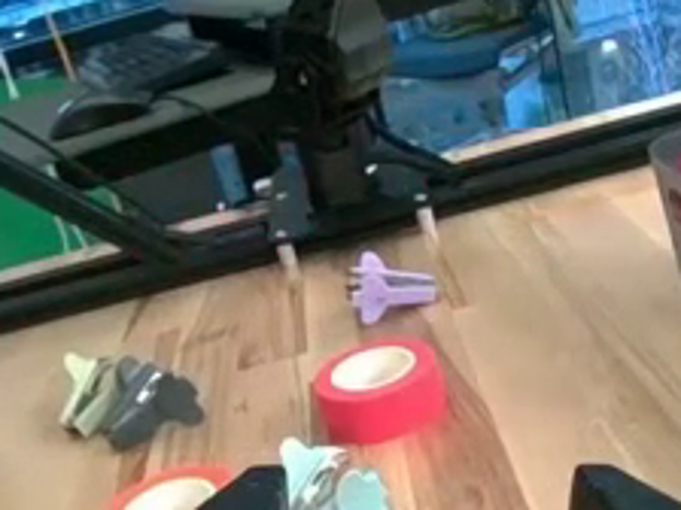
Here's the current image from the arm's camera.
the red tape roll located at x=381, y=380 grip opening (centimeters) = 6.3
the red tape roll located at x=381, y=380 z distance from camera (centimeters) = 49.1
